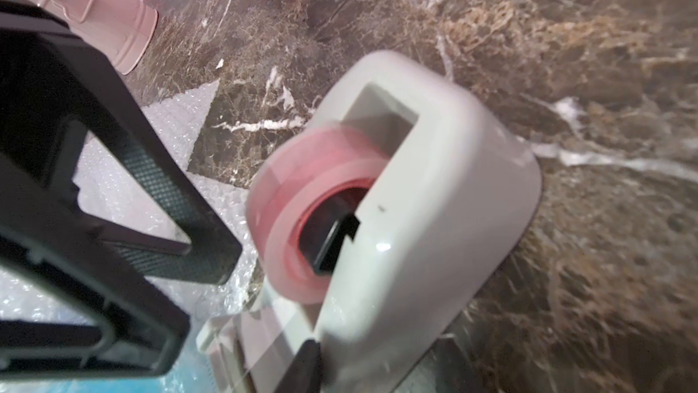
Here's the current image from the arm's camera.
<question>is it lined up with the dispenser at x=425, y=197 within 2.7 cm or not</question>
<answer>No</answer>
